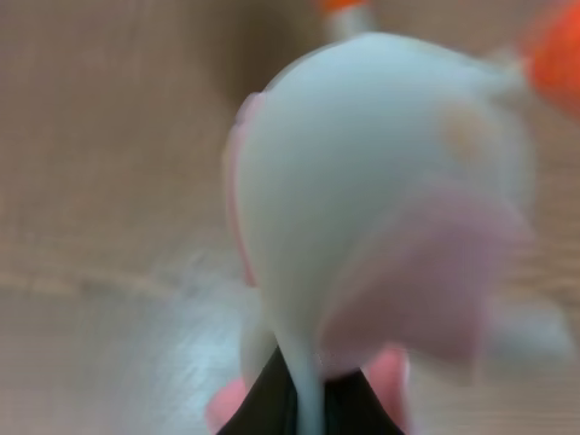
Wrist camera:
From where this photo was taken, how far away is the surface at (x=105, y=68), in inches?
9.3
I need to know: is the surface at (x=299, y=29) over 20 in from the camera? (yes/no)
No.
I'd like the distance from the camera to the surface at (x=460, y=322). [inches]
10.1
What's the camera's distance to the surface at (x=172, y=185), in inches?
9.6
